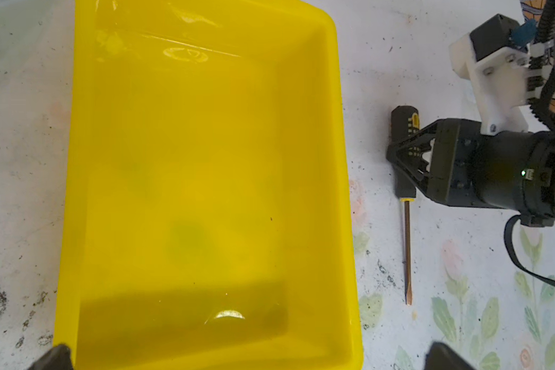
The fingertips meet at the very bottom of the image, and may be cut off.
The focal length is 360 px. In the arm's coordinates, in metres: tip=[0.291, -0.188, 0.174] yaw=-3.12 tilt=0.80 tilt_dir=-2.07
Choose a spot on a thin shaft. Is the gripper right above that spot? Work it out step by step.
Thin shaft: pixel (407, 200)
Spot straight below the gripper: (143, 295)
Offset right in the picture ≈ 0.269 m
Offset up in the picture ≈ 0.074 m
Picture right, in the arm's axes = (cos(yaw), sin(yaw)) = (cos(-3.12), sin(-3.12)) = (-1.000, -0.022)
Picture up, in the arm's axes = (-sin(yaw), cos(yaw)) = (0.022, -1.000)
Move = offset right × picture right + offset up × picture up = 0.269 × (-1.000, -0.022) + 0.074 × (0.022, -1.000) = (-0.267, -0.080) m
Target = tip + move = (0.291, -0.188) + (-0.267, -0.080) = (0.024, -0.268) m
Distance to move = √((-0.267)² + (-0.080)²) = 0.279 m
Lined up (within 0.02 m)? 0.279 ≥ 0.02, so no
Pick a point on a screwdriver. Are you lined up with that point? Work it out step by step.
Screwdriver: pixel (403, 116)
Spot straight below the gripper: (143, 295)
Offset right in the picture ≈ 0.253 m
Offset up in the picture ≈ 0.155 m
Picture right, in the arm's axes = (cos(yaw), sin(yaw)) = (cos(-3.12), sin(-3.12)) = (-1.000, -0.022)
Picture up, in the arm's axes = (-sin(yaw), cos(yaw)) = (0.022, -1.000)
Move = offset right × picture right + offset up × picture up = 0.253 × (-1.000, -0.022) + 0.155 × (0.022, -1.000) = (-0.250, -0.161) m
Target = tip + move = (0.291, -0.188) + (-0.250, -0.161) = (0.041, -0.349) m
Distance to move = √((-0.250)² + (-0.161)²) = 0.297 m
Lined up (within 0.02 m)? 0.297 ≥ 0.02, so no
